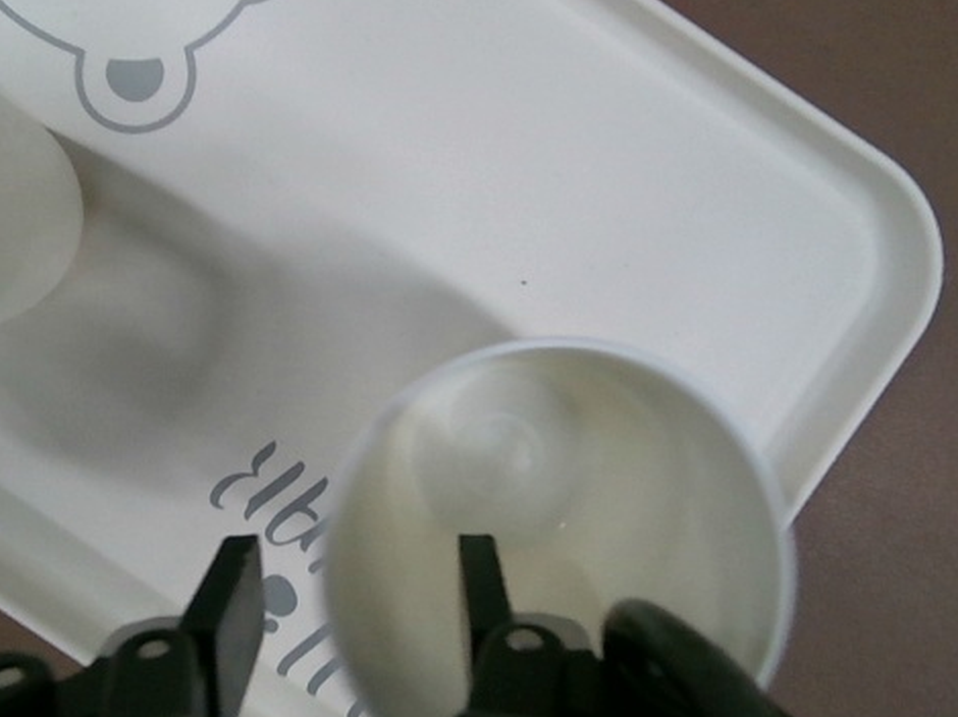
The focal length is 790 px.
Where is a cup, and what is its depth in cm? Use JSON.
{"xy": [618, 487], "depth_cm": 19.6}
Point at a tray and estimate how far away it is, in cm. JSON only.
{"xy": [384, 135], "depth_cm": 21.0}
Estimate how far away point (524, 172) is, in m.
0.209
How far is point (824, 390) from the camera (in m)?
0.209
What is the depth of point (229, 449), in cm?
21.1
